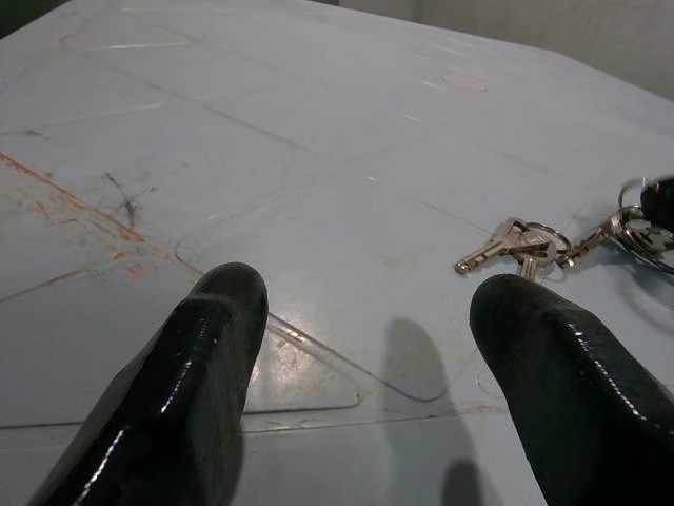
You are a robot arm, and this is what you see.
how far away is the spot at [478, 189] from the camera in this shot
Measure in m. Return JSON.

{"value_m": 0.245}

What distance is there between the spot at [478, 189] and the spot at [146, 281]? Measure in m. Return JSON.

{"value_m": 0.183}

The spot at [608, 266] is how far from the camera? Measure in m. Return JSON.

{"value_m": 0.200}

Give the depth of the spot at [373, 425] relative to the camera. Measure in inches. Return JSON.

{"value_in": 4.5}

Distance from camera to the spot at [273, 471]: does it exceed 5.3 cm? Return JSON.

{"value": true}

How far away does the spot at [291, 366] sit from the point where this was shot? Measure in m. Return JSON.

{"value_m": 0.123}

